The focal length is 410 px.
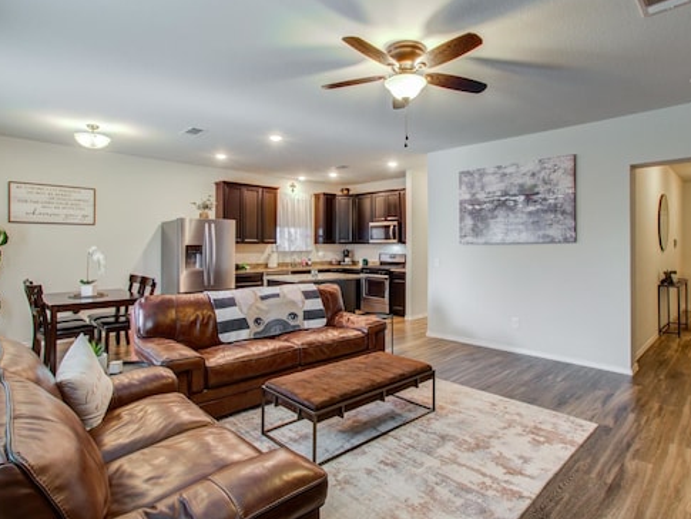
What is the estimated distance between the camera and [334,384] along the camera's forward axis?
277cm

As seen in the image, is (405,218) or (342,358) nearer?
(342,358)

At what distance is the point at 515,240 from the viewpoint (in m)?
4.96

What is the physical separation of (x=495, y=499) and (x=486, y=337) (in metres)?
3.32

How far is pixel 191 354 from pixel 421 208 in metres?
5.06

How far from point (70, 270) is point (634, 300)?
22.9 ft

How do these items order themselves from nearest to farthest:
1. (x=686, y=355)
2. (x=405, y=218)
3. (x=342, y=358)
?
(x=342, y=358)
(x=686, y=355)
(x=405, y=218)

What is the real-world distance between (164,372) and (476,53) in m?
2.95

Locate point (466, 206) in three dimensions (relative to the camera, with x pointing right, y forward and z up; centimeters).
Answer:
(166, 545, 73)

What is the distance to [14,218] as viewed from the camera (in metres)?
5.38

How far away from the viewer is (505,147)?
503 centimetres

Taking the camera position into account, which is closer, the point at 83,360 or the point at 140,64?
the point at 83,360

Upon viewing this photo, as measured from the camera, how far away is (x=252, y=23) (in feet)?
7.97

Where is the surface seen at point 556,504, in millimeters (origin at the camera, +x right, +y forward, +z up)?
(1130, 2162, -1300)

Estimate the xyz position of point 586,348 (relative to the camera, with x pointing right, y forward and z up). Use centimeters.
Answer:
(270, 444, -99)

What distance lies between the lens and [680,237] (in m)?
7.80

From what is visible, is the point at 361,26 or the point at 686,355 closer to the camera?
the point at 361,26

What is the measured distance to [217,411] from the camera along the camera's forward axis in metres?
3.25

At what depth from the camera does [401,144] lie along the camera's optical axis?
533 centimetres

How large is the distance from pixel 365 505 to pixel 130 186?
5.68 m

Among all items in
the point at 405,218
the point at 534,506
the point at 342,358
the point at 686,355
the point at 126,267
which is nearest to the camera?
the point at 534,506

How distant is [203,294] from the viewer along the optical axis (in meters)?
3.98

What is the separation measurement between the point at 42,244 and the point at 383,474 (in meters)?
5.38
